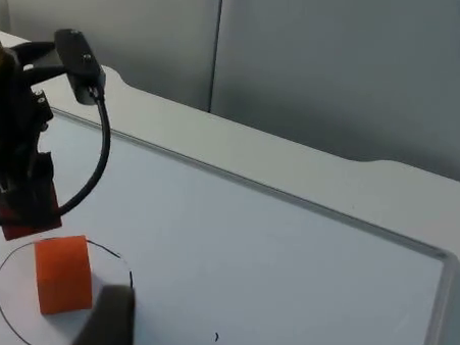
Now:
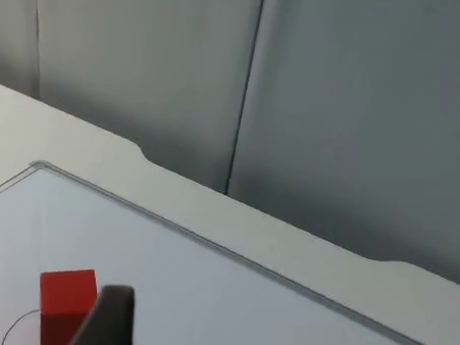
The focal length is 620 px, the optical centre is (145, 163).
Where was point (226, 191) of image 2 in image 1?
[210, 107]
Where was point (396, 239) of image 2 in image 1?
[380, 138]
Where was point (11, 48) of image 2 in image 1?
out of view
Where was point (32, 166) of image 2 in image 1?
hidden
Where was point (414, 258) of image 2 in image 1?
[399, 155]
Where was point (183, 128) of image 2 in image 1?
[160, 48]
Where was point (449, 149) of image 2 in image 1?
[428, 42]
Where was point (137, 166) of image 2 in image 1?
[117, 92]
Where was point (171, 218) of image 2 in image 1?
[156, 141]
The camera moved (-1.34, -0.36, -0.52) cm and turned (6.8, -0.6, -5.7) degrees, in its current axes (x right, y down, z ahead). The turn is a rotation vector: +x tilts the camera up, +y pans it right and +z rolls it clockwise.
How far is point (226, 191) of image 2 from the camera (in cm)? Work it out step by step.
Match in image 1: (210, 107)
Lens distortion: small
Without the rotation = (210, 107) rotated by (-6.8, 0.6, 5.7) degrees = (218, 188)
Parallax in x = 218 - 226 = -8 px, too small to triangulate
Estimated depth ≈ 94.9 cm
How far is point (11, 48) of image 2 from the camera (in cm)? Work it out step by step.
Match in image 1: out of view, so can't triangulate
Estimated depth ≈ 109.1 cm
